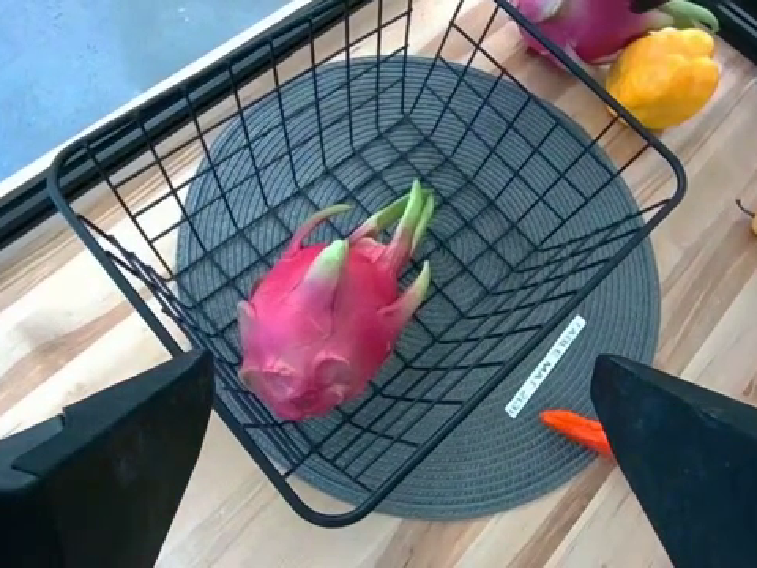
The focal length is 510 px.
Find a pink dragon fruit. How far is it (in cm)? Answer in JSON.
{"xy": [324, 316], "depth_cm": 27.2}
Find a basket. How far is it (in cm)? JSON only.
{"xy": [267, 164], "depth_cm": 37.1}
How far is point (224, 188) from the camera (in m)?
0.390
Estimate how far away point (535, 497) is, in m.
0.346
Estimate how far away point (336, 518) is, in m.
0.212
